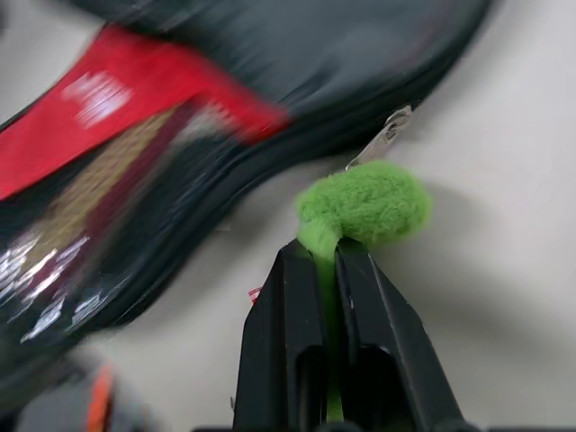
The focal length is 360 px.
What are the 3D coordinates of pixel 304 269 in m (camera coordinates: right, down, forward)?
(0.004, 0.011, 0.074)

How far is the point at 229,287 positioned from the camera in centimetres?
11.7

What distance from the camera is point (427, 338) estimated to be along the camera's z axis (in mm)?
63

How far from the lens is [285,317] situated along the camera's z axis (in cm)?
6.4

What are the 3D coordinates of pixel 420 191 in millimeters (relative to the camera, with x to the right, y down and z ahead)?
(36, -6, 92)

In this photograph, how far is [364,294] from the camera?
6.8 cm

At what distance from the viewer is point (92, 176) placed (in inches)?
5.13

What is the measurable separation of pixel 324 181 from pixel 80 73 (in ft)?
0.408

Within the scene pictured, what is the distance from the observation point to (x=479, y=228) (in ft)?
0.344

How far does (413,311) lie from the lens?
67 millimetres

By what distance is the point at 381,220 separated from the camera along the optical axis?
0.288ft

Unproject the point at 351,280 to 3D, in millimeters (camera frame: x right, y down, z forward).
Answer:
(14, 13, 71)

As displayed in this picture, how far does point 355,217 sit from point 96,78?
12.7 cm

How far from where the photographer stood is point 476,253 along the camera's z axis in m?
0.103

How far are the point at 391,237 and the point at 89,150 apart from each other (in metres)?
0.115

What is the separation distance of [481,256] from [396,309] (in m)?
0.052

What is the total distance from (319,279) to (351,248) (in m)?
0.010
